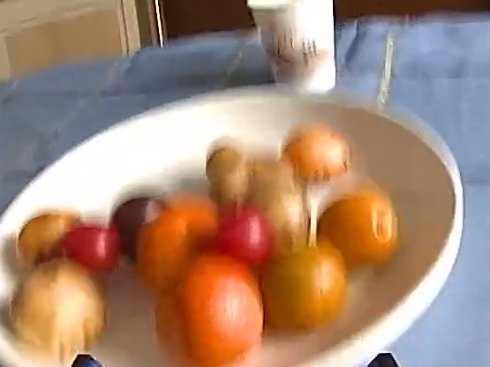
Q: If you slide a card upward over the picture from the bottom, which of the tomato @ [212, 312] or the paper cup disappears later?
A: the paper cup
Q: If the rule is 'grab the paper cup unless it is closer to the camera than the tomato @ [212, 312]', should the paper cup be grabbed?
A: yes
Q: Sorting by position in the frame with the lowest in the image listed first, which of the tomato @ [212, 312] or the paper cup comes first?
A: the tomato
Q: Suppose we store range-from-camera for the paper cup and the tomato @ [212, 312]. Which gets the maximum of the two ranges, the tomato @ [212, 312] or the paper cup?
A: the paper cup
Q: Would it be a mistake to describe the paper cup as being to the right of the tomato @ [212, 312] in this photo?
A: no
